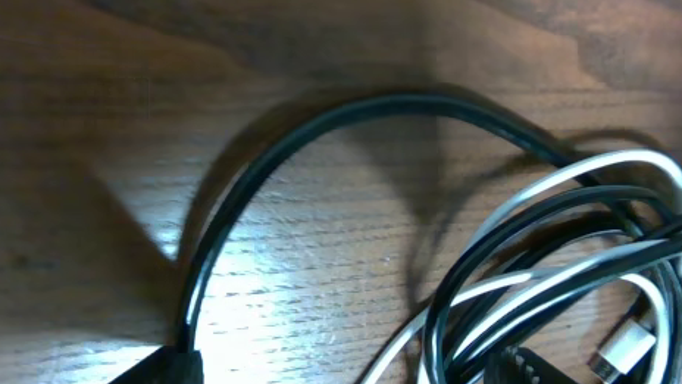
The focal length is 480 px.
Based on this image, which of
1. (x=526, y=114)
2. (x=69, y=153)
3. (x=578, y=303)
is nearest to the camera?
(x=69, y=153)

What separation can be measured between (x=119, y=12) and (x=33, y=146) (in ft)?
0.09

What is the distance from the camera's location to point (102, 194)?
86mm

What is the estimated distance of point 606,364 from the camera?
0.17 metres

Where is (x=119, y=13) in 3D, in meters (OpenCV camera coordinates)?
(-0.035, -0.028, 0.077)

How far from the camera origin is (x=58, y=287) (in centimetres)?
8.9

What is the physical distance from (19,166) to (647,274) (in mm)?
162

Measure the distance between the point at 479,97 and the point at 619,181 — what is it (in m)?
0.06

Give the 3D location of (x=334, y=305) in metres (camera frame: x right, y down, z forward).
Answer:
(-0.002, 0.028, 0.116)

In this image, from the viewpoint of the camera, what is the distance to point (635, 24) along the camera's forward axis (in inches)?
4.63

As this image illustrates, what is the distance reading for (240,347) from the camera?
0.361 feet

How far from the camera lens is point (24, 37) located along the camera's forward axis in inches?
2.89

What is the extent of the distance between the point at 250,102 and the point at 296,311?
0.05 meters

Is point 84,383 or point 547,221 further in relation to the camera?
point 547,221

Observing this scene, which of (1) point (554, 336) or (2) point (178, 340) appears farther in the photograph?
(1) point (554, 336)

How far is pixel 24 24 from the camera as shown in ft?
0.24

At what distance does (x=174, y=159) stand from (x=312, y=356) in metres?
0.06

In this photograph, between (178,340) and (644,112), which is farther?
(644,112)

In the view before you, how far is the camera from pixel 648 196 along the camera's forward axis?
13.3 centimetres

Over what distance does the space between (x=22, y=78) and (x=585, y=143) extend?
12.6 centimetres

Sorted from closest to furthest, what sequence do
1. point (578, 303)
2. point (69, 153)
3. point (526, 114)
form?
point (69, 153) → point (526, 114) → point (578, 303)

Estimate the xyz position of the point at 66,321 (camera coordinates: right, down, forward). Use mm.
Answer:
(-53, 25, 92)

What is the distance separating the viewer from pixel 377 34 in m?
0.09
